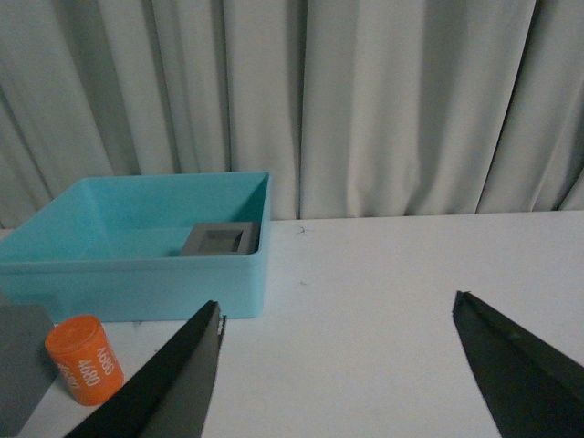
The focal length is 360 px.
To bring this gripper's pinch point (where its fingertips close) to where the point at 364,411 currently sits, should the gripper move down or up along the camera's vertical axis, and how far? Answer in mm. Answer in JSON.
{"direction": "down", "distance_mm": 157}

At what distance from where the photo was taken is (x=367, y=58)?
498mm

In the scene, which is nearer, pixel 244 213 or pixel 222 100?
pixel 222 100

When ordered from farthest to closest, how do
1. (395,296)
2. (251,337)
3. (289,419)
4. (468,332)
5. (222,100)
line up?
(222,100) > (395,296) > (251,337) > (289,419) > (468,332)

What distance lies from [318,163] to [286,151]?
2.11 inches

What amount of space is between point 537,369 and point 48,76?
2.060 ft

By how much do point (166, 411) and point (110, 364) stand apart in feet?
1.086

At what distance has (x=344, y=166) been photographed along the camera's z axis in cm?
58.5

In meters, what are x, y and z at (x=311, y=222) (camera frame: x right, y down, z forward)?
(0.033, -0.002, 0.640)

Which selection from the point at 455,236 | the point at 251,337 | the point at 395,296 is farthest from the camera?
the point at 455,236

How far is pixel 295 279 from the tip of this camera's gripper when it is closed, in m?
0.413

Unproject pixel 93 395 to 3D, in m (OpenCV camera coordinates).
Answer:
(-0.190, 0.165, 0.344)

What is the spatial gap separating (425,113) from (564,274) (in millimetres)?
304

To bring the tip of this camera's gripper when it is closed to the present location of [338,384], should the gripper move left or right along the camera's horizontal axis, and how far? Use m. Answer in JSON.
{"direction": "right", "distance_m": 0.039}

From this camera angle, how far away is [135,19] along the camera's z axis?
1.523 ft

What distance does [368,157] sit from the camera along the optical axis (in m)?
0.594

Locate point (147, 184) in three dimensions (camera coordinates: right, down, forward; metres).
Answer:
(-0.237, -0.063, 0.593)

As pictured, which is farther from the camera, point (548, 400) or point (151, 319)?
point (151, 319)

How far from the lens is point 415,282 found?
19.63 inches

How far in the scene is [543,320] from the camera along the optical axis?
435 mm

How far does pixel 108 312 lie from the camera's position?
435 mm

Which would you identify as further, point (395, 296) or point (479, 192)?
point (479, 192)

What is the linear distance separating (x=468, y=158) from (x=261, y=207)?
348 millimetres

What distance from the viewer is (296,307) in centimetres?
46.3

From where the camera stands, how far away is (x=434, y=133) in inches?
22.36

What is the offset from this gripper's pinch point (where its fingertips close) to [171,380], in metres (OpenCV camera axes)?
(-0.031, 0.008, -0.031)

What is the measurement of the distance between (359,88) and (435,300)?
0.310m
